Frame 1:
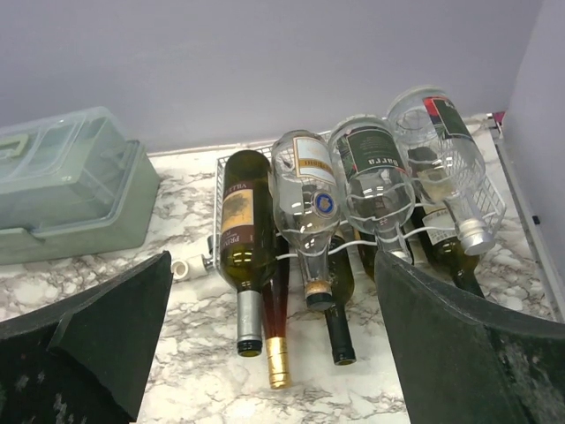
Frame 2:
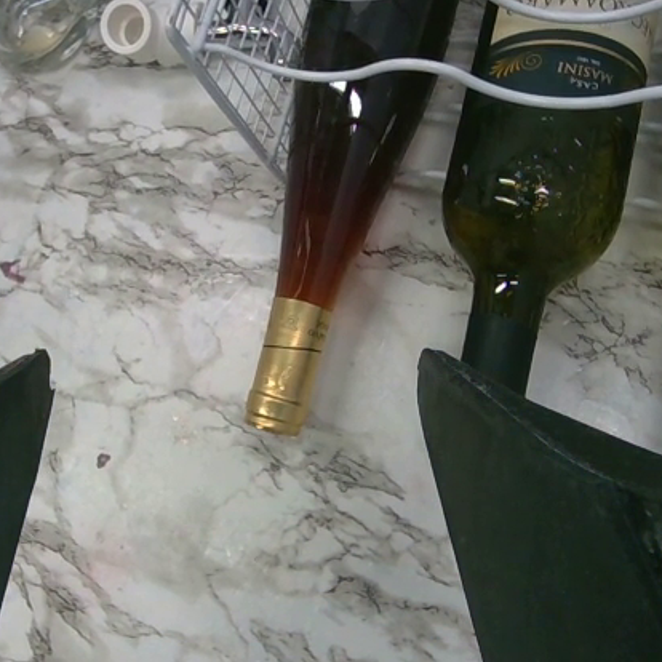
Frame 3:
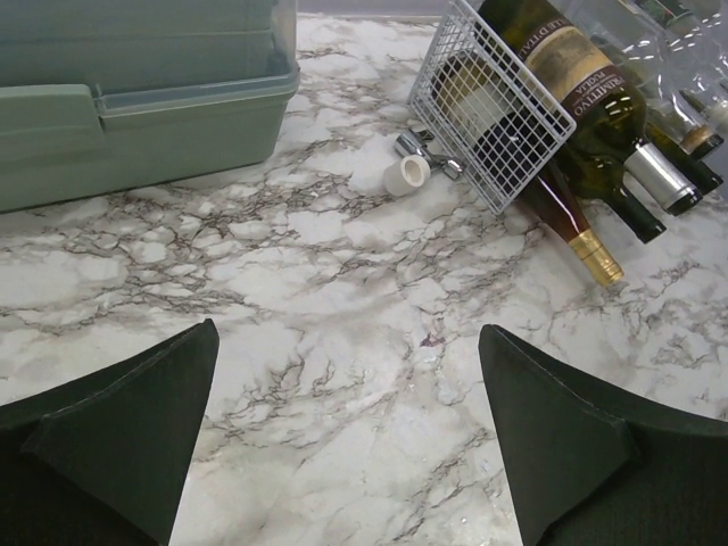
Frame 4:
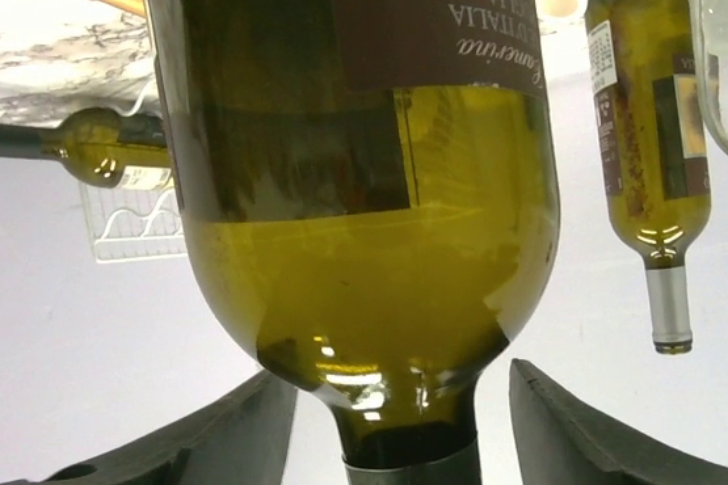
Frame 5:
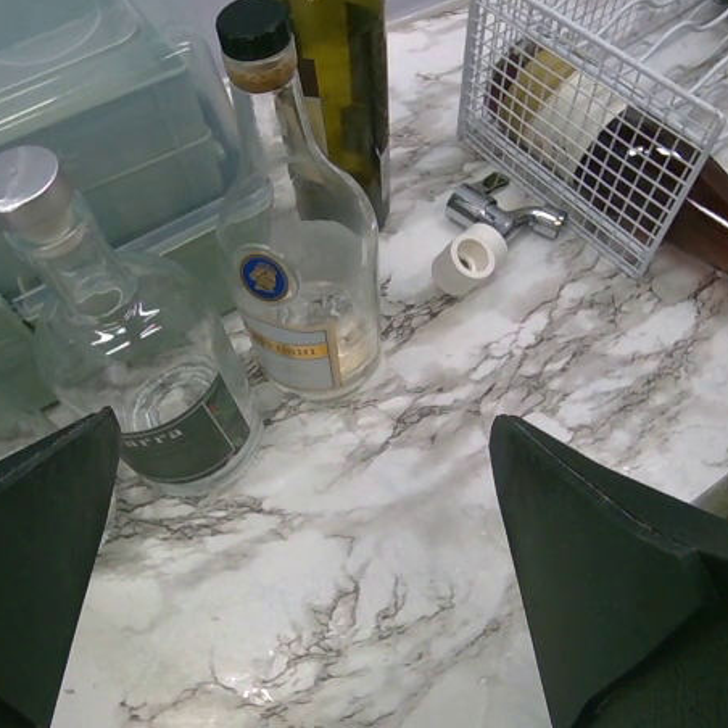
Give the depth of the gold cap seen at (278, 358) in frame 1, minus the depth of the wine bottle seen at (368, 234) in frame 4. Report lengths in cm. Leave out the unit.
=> 38.0
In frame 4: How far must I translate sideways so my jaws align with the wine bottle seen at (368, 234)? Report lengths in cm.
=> 0.4 left
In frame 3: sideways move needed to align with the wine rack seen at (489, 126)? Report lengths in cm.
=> 14.8 right
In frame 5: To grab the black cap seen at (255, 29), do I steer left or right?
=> left
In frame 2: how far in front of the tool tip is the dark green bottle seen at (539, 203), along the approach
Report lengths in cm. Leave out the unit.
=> 10.6
